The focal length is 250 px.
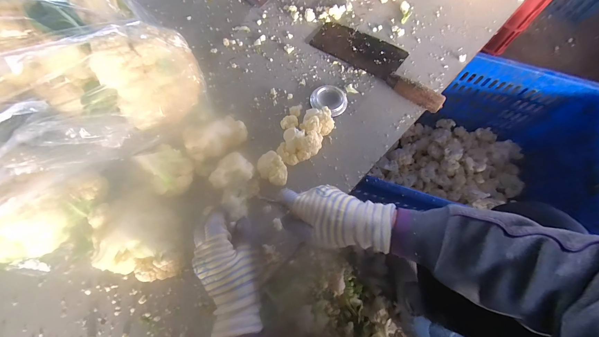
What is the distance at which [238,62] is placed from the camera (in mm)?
474

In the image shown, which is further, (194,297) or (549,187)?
(549,187)

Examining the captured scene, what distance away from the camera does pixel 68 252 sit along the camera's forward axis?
1.148ft

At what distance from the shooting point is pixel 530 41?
36.95 inches

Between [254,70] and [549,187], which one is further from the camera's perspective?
[549,187]

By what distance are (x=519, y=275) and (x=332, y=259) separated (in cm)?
40.9

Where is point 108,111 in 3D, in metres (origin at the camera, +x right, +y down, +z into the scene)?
(-0.237, -0.070, 0.315)

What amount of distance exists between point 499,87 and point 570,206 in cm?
29.8

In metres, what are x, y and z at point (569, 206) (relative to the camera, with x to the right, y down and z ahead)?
(0.583, 0.082, 0.549)

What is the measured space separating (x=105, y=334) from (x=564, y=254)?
1.658 ft

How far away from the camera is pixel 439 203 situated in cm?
41.2

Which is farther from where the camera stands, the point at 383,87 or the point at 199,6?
the point at 199,6

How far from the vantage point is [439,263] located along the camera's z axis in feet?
0.840

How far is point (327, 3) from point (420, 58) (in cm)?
22.2

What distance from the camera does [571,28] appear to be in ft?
3.027

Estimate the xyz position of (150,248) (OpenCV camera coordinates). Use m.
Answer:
(-0.178, 0.096, 0.303)

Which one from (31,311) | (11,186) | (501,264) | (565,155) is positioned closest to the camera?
(501,264)

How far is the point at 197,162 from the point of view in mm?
383

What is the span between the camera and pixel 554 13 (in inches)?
36.27

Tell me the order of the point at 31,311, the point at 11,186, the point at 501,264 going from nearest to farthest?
the point at 501,264 < the point at 11,186 < the point at 31,311

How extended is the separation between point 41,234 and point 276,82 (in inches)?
15.35

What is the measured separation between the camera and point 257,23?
506 mm

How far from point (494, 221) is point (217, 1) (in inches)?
23.71
